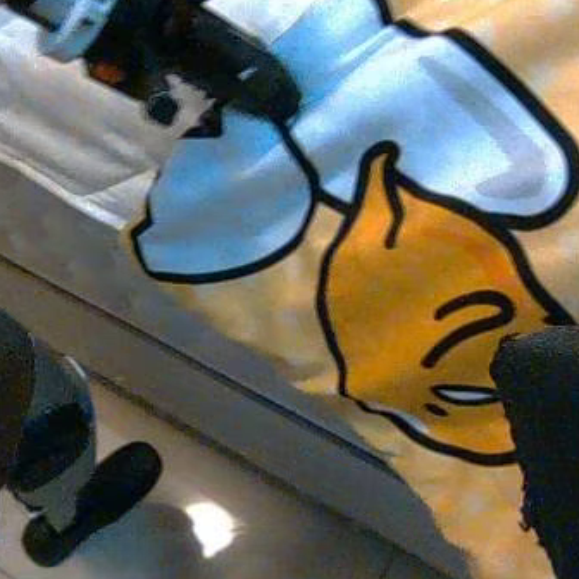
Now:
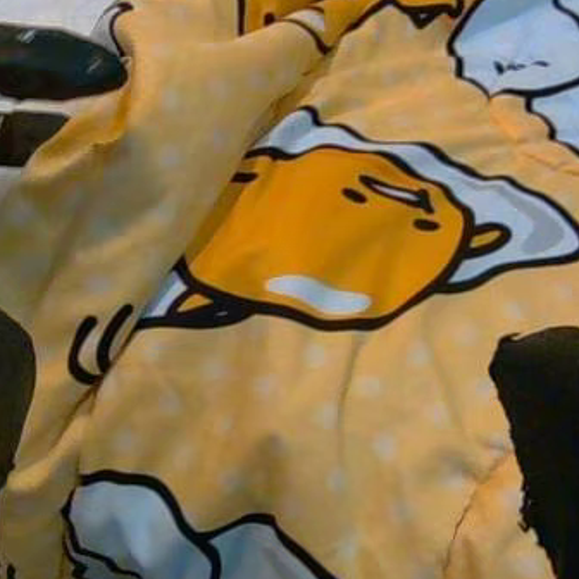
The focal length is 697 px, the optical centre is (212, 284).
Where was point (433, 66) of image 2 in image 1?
out of view
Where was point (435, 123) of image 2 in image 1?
out of view
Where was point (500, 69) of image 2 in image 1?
out of view
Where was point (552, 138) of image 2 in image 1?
out of view
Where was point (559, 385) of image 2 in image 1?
on the gripper
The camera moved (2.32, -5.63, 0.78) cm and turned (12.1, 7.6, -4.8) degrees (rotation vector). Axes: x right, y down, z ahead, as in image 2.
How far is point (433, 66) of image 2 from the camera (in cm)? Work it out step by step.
In image 1: out of view, so can't triangulate
Estimated depth ≈ 44.2 cm
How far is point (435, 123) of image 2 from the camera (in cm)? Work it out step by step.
In image 1: out of view, so can't triangulate
Estimated depth ≈ 39.8 cm
